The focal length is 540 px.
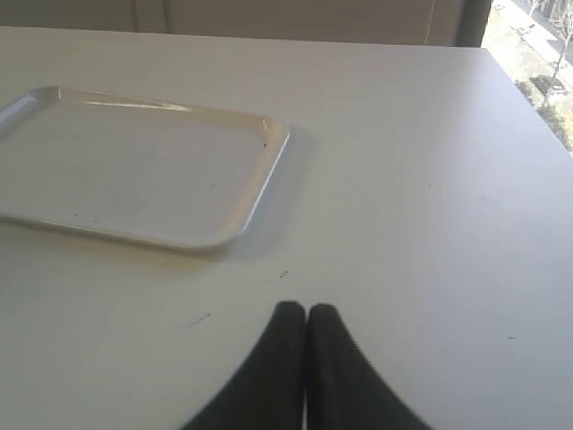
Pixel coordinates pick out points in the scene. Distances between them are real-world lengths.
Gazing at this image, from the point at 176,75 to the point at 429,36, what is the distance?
1.979 ft

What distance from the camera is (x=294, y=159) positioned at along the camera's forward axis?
1.494ft

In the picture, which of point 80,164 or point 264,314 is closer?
point 264,314

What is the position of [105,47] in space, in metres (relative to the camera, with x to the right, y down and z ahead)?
(-0.214, -0.198, 0.642)

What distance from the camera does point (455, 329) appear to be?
314 millimetres

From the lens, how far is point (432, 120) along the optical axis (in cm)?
51.8

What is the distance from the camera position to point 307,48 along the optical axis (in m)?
0.660

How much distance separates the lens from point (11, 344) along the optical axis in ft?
0.989

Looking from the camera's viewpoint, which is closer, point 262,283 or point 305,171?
point 262,283

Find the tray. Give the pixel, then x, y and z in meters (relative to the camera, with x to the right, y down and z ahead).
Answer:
(123,164), at (-0.132, -0.042, 0.445)

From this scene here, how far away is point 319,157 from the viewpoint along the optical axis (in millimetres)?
459

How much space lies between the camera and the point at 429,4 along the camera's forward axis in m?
0.969

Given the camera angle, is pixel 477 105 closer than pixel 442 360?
No

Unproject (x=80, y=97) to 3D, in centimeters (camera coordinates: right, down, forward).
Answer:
(-20.1, -11.5, 53.3)

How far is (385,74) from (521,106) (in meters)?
0.149

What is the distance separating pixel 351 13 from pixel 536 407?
860mm

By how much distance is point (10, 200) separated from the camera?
40.3cm

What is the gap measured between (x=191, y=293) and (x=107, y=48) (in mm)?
420
